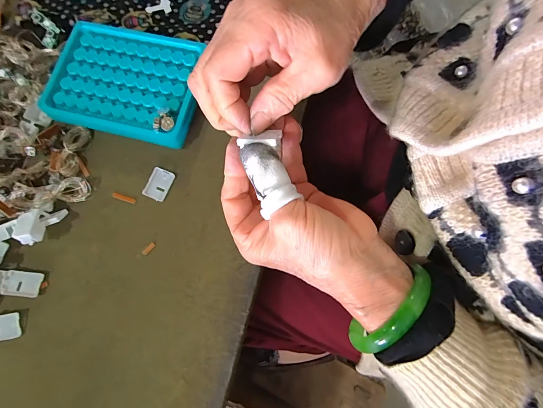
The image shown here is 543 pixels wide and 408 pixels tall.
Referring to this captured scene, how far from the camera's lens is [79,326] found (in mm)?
249

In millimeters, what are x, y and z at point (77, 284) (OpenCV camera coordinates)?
(-162, 67, 259)

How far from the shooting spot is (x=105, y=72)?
0.927ft

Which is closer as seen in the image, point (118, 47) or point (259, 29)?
point (259, 29)

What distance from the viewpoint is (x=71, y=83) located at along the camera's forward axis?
28.1 cm

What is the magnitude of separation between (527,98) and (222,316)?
23.1 centimetres

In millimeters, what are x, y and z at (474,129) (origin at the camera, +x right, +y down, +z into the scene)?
(104, -38, 159)

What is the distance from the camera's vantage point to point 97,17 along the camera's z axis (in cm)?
30.9

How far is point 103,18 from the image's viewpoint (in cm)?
31.1

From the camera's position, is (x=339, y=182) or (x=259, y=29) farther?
(x=339, y=182)

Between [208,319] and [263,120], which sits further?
[208,319]

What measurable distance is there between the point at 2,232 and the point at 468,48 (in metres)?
0.39

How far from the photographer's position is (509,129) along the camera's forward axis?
0.14 m

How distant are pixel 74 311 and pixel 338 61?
0.27m

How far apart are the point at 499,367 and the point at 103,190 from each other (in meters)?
0.33

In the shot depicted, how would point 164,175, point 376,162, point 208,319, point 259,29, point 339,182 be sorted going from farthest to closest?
point 339,182, point 376,162, point 164,175, point 208,319, point 259,29

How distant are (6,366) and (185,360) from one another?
14.5 centimetres

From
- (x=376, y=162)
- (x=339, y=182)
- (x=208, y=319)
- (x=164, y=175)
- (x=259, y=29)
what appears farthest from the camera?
(x=339, y=182)

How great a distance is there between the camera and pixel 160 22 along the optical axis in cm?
30.8

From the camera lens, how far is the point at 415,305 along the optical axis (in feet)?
0.65

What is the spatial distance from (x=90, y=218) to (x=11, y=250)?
71mm

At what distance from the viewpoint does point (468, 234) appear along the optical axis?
0.20m

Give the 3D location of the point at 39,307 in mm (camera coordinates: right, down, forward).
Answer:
(-192, 85, 257)
